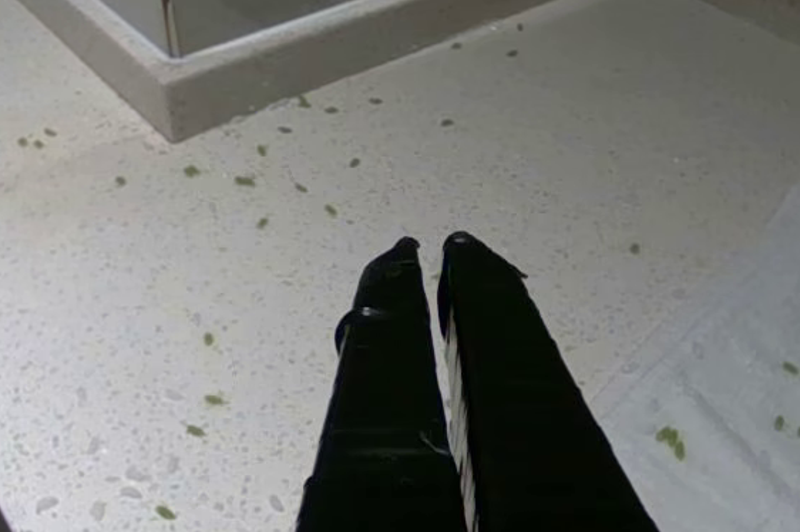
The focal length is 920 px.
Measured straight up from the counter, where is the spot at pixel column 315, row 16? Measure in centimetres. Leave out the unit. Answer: 3.9
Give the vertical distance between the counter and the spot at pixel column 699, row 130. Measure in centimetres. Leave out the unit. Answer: 0.0
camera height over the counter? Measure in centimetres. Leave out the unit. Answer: 31.6
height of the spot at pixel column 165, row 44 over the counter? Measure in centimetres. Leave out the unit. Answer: 4.8
